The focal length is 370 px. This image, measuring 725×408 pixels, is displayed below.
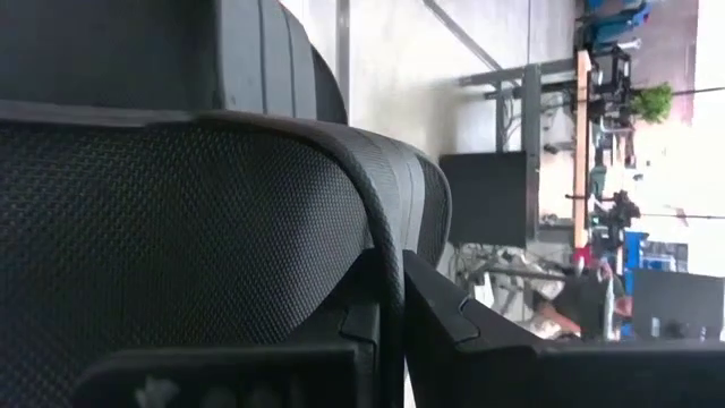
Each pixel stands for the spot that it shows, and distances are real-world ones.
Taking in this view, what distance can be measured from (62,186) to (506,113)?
9.889ft

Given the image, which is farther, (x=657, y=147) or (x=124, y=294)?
(x=657, y=147)

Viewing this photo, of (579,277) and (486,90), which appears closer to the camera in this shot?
(579,277)

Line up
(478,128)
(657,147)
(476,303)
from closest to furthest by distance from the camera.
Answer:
(476,303) → (478,128) → (657,147)

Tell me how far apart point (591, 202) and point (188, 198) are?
289.7 cm

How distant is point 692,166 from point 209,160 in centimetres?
506.8

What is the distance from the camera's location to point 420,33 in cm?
218.0

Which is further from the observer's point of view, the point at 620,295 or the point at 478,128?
the point at 478,128

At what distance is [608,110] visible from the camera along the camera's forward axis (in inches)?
93.12

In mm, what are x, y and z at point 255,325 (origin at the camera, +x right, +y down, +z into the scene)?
(-35, 41, 123)

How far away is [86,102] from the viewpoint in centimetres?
14.6

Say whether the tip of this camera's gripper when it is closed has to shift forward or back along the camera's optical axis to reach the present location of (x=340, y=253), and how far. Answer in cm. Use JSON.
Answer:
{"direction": "forward", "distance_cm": 2.4}

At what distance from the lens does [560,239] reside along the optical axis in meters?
2.487

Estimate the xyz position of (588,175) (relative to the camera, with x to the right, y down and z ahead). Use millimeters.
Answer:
(1452, -169, 2338)

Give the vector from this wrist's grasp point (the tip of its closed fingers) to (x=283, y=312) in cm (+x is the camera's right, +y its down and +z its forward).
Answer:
(-3.7, 1.9, 1.7)

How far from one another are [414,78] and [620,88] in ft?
4.441

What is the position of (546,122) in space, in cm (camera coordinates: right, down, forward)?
(130.9, -55.4, 258.8)

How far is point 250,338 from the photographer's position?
0.402ft

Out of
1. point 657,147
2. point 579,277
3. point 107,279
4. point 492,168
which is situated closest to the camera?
point 107,279

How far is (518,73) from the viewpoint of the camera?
8.556ft

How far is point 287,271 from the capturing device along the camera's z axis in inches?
4.95

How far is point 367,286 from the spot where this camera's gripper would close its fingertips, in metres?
0.031

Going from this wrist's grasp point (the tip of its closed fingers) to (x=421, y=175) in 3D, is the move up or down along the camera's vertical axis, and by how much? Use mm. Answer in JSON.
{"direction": "up", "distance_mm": 30}

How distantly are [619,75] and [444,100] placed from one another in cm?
112.1

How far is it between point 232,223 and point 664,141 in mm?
5100

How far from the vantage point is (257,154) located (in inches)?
4.53

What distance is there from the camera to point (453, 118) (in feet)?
8.487
